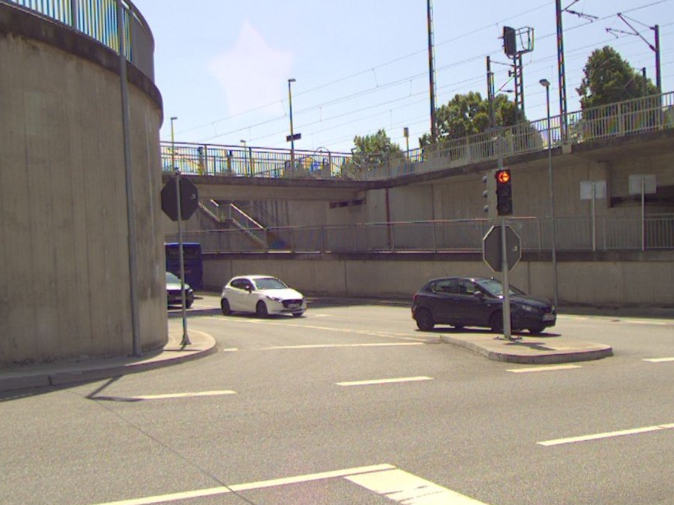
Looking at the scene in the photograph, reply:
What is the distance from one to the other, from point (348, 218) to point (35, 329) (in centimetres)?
2863

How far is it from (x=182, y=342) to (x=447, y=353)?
17.9 feet

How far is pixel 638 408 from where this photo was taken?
8080mm

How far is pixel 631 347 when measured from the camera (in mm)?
14092

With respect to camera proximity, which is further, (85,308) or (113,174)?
(113,174)

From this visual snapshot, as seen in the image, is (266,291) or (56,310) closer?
(56,310)

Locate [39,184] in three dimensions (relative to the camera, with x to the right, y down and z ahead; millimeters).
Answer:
(-4464, -972, 11077)

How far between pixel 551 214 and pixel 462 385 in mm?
24423

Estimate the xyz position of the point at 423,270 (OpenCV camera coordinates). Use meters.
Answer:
(3.71, 0.76, 32.91)

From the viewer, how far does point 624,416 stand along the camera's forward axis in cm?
771

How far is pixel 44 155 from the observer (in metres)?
11.2

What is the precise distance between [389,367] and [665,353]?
5.31 m

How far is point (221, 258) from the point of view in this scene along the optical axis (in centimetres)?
4425

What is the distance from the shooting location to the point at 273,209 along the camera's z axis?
46.8 metres

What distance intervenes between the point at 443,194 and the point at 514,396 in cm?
2874

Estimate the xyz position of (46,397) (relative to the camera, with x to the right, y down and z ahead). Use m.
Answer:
(-3.20, 1.54, 8.11)

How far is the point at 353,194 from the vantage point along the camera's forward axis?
39.6m

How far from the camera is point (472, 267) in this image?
31.2m

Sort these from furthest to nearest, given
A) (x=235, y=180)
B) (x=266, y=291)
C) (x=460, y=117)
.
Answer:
(x=460, y=117)
(x=235, y=180)
(x=266, y=291)

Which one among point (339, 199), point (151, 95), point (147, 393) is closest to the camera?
point (147, 393)

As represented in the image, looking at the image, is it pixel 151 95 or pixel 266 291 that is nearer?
pixel 151 95

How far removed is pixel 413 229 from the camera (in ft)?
122

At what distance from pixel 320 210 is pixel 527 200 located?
45.2ft
